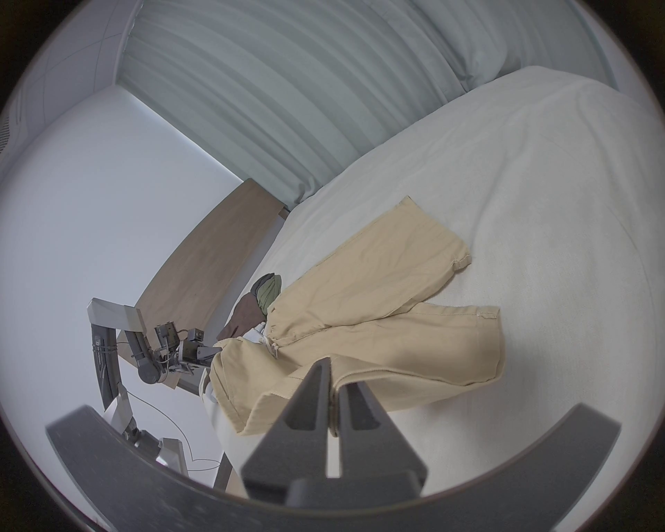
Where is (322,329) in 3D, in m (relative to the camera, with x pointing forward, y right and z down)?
(0.304, -0.015, 0.109)

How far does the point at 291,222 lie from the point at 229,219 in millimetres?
456

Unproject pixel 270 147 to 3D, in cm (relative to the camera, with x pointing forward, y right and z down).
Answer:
(111.0, -43.9, -86.3)

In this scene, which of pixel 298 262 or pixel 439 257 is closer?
pixel 439 257

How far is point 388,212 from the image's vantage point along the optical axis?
38.3 cm

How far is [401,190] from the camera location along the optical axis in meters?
0.424

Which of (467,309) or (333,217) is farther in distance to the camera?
(333,217)

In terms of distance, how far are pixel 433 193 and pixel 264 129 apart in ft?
4.000

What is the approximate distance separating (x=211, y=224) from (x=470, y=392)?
54.44 inches

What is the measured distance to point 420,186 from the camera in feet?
1.213

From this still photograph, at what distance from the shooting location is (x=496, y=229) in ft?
0.589

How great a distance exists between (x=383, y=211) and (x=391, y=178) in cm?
17.8

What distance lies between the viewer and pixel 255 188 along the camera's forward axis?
1350mm

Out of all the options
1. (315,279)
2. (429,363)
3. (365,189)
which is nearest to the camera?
(429,363)

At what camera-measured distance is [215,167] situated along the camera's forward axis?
120.8 centimetres

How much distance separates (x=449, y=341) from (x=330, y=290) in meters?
0.237

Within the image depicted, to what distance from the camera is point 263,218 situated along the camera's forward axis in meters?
1.330

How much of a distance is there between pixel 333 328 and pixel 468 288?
206 mm

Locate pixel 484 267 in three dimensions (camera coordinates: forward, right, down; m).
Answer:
(0.171, 0.178, 0.001)

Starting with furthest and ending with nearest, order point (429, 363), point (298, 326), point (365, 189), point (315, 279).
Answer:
point (365, 189) > point (315, 279) > point (298, 326) > point (429, 363)

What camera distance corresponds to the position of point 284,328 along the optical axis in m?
0.369

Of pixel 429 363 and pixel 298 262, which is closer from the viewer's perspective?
pixel 429 363

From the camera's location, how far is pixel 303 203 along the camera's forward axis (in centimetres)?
135.1
